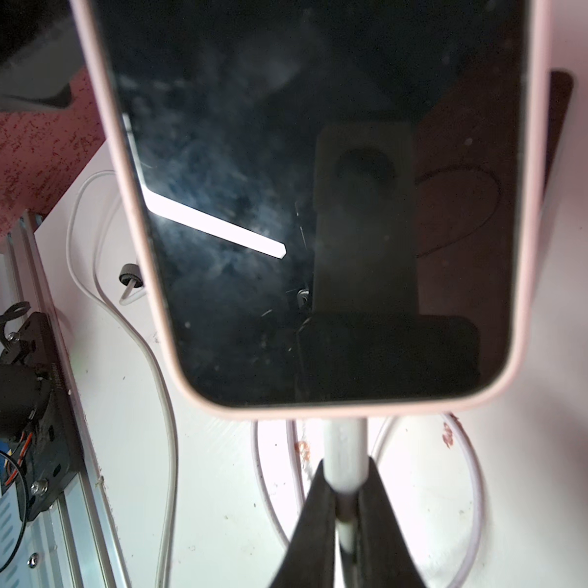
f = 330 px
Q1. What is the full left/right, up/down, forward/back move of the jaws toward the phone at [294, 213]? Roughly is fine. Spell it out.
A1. left zero inches; up three inches; back zero inches

